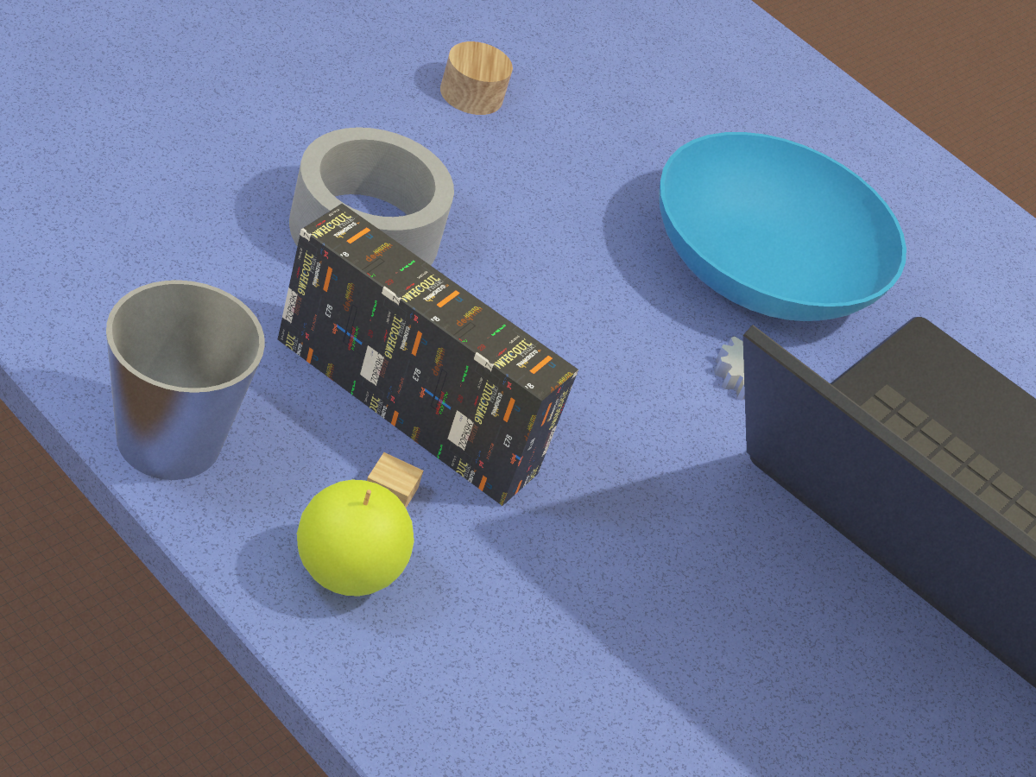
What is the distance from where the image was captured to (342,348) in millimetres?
1053

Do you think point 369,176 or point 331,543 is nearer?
point 331,543

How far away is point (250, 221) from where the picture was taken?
115.5 centimetres

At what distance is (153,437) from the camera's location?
95.8 cm

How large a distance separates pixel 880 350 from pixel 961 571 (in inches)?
10.32

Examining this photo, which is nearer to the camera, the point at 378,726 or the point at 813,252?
the point at 378,726

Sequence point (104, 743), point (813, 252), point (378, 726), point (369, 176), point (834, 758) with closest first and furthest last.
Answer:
point (378, 726) → point (834, 758) → point (369, 176) → point (813, 252) → point (104, 743)

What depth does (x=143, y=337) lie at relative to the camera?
0.987 m

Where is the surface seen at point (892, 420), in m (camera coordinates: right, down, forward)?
(0.245, 0.021, 1.157)

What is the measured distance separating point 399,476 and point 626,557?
0.465 ft

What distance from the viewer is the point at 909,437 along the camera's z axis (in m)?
1.151

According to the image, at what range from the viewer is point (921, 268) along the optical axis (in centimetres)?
130.1

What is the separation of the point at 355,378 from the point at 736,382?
259mm

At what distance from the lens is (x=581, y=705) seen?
954 millimetres

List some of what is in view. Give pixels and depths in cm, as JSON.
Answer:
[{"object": "cylinder", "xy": [476, 78], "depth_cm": 127.4}, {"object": "bowl", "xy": [780, 226], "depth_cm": 128.5}]

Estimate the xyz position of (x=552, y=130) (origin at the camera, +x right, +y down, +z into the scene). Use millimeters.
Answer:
(26, -190, 1305)

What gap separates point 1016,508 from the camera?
3.702ft

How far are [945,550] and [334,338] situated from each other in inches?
14.70
